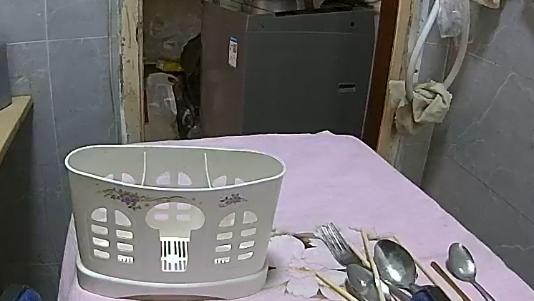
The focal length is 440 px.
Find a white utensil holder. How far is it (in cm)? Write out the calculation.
Location: (170, 219)
Opposite edges: (75, 220), (272, 221)
Size in pixels = √((272 − 75)² + (221 − 220)²) = 197 px
True size ≈ 17.4 cm
Depth = focal length × true size / size in pixels = 440 × 17.4 / 197 = 38.9 cm
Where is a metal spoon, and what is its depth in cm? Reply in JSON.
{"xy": [461, 264], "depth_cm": 41.9}
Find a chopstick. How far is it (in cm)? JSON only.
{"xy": [322, 277], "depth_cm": 42.7}
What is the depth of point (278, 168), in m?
0.39
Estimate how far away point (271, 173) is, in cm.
39.7
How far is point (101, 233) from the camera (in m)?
0.36
